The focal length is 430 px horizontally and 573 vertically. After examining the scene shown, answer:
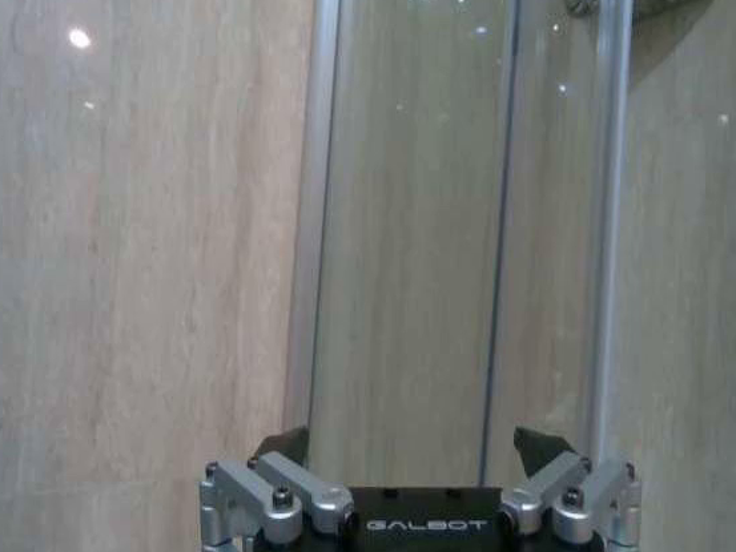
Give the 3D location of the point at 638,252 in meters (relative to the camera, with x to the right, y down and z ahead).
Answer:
(0.686, -0.046, 1.060)

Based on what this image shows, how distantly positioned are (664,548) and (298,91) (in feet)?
3.532

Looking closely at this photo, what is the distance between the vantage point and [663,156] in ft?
3.395

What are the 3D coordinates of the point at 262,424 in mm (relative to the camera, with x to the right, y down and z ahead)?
(-163, 173, 671)

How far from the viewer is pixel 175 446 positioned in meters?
0.610

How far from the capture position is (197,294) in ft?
2.032

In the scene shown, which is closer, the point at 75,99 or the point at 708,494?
the point at 75,99

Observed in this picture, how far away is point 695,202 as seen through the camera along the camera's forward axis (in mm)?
966

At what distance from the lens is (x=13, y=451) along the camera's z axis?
20.58 inches

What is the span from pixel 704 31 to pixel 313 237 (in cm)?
101.0

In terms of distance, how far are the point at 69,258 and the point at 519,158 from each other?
1.737 feet

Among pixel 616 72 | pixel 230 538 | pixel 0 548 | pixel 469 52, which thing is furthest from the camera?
pixel 0 548

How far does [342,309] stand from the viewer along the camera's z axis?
65.9cm

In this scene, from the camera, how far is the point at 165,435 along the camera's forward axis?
604 millimetres

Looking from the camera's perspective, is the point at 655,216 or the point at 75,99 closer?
the point at 75,99

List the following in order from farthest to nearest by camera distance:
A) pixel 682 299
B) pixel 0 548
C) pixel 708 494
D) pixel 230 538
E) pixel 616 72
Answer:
pixel 682 299, pixel 708 494, pixel 0 548, pixel 616 72, pixel 230 538

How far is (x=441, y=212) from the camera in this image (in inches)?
17.53

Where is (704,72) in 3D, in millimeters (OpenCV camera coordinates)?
(789, -358, 979)

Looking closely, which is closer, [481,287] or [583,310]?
[583,310]

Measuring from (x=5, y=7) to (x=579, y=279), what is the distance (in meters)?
0.641

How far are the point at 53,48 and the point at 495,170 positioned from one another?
20.57 inches

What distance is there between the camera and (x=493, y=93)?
396 mm

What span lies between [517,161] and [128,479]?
570mm
